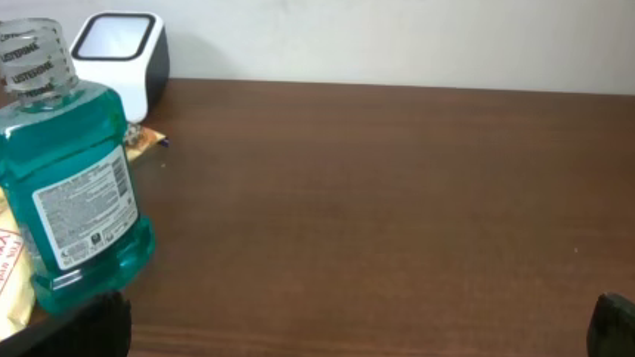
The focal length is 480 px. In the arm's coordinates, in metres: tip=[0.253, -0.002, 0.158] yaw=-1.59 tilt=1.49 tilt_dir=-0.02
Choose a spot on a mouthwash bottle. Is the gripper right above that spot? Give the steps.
Mouthwash bottle: pixel (47, 142)
Where the gripper would land: below the picture
Gap right in the picture ~ -0.161 m
Gap up in the picture ~ 0.147 m
Picture right, in the arm's axes = (cos(yaw), sin(yaw)) = (cos(-1.59), sin(-1.59)) = (-0.019, -1.000)
Picture up, in the arm's axes = (-sin(yaw), cos(yaw)) = (1.000, -0.019)
Move = gap right * picture right + gap up * picture up = -0.161 * (-0.019, -1.000) + 0.147 * (1.000, -0.019) = (0.150, 0.158) m
New position = tip + move = (0.253, -0.002) + (0.150, 0.158) = (0.403, 0.156) m
Length of the move = sqrt(0.150**2 + 0.158**2) = 0.218 m
Lined up (within 0.02 m)? 0.218 >= 0.02, so no
